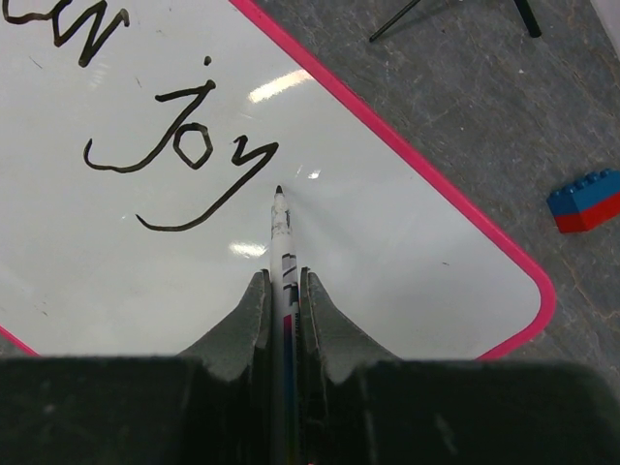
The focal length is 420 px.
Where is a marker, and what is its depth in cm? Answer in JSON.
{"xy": [282, 249], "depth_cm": 15.1}
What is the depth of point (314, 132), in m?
0.181
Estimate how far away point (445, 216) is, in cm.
18.3
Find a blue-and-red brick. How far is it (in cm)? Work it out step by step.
Location: (590, 201)
Edge pixels: (579, 179), (601, 223)
Apparent size = sqrt((601 - 579)^2 + (223 - 179)^2) = 49 px
Actual size: about 4.6 cm
Distance from the camera = focal length * actual size / apparent size = 420 * 4.6 / 49 = 39.4 cm
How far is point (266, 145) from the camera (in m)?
0.189
